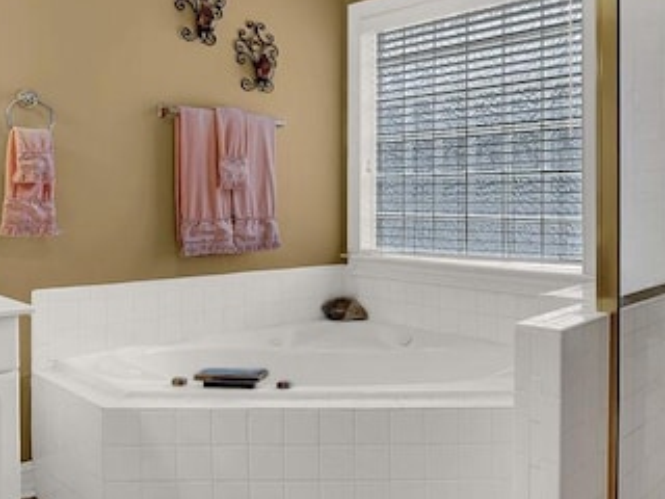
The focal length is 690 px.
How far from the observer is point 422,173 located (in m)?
3.57

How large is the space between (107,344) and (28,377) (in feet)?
1.03

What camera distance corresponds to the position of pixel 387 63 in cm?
372

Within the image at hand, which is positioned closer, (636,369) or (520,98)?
(636,369)

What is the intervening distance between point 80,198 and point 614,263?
2.14 metres

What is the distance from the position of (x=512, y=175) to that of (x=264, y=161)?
1.21m

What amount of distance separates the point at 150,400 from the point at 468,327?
1503mm

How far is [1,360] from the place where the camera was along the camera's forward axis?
2.34 m

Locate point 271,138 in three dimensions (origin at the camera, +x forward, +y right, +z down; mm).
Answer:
(3444, -297, -561)

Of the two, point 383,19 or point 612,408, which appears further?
point 383,19

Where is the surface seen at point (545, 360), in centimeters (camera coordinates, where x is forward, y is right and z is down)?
(177, 56, 29)

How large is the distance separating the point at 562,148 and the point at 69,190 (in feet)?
6.86

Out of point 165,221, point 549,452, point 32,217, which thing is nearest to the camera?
point 549,452

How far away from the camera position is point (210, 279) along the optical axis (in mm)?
3358

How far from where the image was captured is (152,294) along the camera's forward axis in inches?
125

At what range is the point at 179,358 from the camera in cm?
308

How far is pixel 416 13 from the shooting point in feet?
11.3

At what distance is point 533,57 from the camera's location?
3.01 m

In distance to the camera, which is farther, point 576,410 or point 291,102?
point 291,102

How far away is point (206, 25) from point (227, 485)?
2022 millimetres

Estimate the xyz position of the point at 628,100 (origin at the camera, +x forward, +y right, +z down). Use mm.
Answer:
(1912, 872, -436)

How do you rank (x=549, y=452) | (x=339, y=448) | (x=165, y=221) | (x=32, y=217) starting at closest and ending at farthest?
(x=549, y=452) < (x=339, y=448) < (x=32, y=217) < (x=165, y=221)

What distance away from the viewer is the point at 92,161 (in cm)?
299
